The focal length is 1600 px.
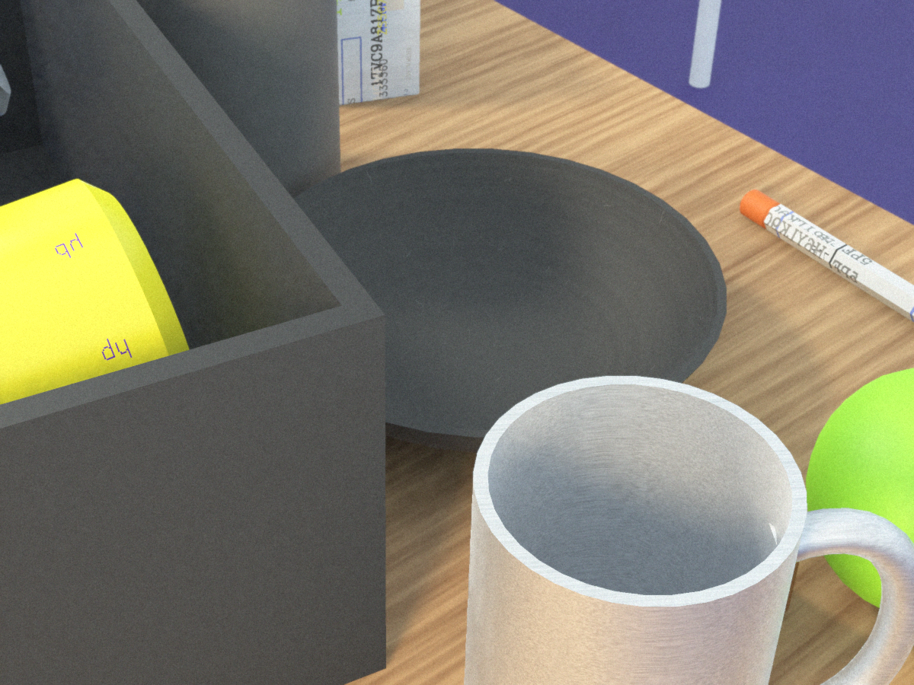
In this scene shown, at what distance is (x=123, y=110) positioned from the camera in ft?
1.612

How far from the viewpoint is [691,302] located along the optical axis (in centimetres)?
52.1

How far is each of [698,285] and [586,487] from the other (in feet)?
0.535

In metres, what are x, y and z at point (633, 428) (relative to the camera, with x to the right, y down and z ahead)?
(0.040, 0.020, 0.366)

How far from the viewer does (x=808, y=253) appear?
581 mm

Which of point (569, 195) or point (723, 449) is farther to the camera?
point (569, 195)

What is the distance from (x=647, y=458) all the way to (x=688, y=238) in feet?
0.585

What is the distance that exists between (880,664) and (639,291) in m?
0.196

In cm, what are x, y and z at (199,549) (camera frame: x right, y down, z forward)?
(-6.0, 4.8, 37.0)

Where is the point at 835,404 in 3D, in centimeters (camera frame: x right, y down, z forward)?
(12.3, 2.0, 52.0)

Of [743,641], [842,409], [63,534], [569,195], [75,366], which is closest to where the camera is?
[743,641]

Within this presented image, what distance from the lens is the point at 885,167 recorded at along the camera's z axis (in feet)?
6.742

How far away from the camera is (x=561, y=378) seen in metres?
0.520

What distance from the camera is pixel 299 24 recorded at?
1.716 feet

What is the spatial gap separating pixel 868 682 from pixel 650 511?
65 mm

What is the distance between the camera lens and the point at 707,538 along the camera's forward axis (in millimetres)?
376

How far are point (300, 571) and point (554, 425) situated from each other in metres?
0.077

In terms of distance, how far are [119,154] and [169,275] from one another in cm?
4.6

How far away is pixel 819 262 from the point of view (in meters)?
0.580

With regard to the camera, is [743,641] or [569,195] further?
[569,195]

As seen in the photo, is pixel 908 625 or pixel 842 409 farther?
pixel 842 409

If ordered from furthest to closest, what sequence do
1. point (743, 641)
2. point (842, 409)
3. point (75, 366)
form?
1. point (842, 409)
2. point (75, 366)
3. point (743, 641)

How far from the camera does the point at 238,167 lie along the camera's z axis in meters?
0.401
